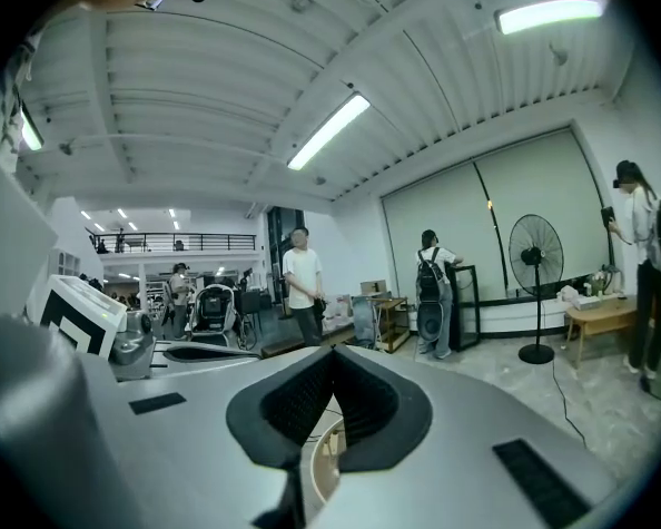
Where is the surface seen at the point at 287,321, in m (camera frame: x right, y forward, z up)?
(-0.973, 3.652, -1.288)

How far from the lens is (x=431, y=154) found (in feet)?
6.627

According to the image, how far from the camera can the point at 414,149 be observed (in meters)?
2.091

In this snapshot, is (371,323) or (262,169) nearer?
(262,169)

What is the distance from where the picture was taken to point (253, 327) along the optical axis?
314.6 centimetres

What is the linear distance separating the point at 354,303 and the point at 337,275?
107.1 centimetres

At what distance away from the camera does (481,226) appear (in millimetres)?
1831

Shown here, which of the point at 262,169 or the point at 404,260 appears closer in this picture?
the point at 262,169

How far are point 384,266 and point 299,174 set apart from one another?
2.082 meters

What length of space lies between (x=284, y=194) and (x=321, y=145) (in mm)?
1504

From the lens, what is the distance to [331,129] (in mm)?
1323

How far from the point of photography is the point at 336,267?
11.992 ft

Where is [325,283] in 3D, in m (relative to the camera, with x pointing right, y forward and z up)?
(-0.118, 3.910, -0.444)

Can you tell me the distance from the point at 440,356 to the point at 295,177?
322.7cm

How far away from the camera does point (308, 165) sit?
2.286 meters

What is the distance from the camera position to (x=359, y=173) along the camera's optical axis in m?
2.637

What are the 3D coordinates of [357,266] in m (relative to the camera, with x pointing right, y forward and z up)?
(0.534, 3.257, -0.044)

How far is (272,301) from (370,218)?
429.5cm

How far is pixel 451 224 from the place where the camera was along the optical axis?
2.144 metres

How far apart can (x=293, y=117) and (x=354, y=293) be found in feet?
9.771

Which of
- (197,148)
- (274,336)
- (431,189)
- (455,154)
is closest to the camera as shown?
(197,148)

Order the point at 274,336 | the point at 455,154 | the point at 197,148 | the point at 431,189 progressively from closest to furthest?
the point at 197,148 < the point at 455,154 < the point at 431,189 < the point at 274,336

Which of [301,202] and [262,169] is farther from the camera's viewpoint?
[301,202]
